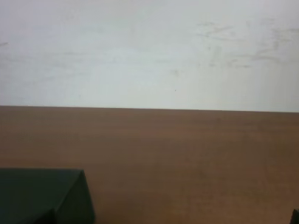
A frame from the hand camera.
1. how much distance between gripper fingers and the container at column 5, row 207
The container at column 5, row 207 sits 21.1 centimetres from the gripper's fingertips.
